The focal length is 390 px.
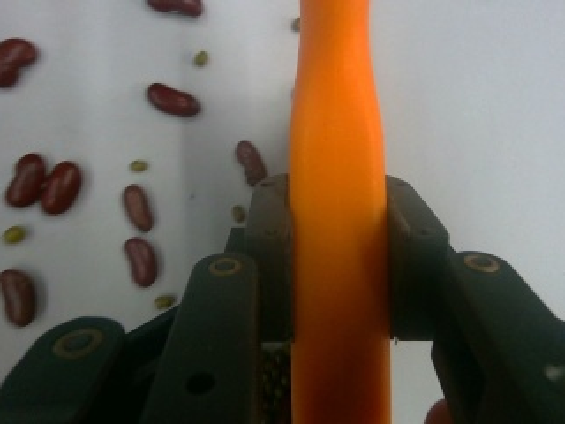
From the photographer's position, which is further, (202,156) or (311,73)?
(202,156)

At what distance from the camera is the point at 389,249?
2.80 inches

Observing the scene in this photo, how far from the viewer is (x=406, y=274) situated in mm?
67

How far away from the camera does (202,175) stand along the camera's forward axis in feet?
0.431

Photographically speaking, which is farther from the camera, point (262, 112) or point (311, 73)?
point (262, 112)

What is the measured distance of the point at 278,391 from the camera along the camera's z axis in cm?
12.3

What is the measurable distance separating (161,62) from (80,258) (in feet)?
0.220

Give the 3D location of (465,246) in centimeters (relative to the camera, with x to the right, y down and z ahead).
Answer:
(8.6, 1.6, 17.6)

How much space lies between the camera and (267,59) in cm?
14.1

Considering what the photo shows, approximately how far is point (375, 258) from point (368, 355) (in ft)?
0.058

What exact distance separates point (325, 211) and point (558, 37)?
226mm

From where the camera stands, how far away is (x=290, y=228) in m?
0.070

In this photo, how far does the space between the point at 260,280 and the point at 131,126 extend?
0.081m

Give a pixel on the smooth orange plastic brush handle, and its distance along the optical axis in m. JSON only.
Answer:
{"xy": [338, 159], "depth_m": 0.071}

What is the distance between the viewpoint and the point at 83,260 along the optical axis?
117 millimetres

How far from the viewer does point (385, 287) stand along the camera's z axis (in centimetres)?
7.1

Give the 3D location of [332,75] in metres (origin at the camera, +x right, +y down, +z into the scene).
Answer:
(0.010, -0.026, 0.072)

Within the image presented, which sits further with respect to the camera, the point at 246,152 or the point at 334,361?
the point at 246,152
